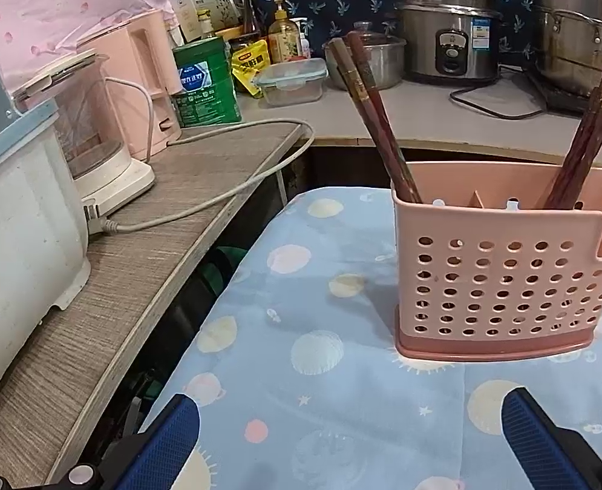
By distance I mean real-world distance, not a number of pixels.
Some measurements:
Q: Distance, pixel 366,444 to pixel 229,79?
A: 66.0 cm
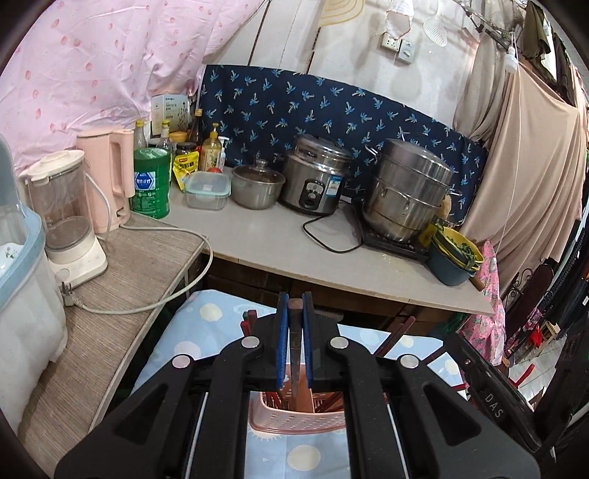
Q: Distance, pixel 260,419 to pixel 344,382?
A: 25.1 cm
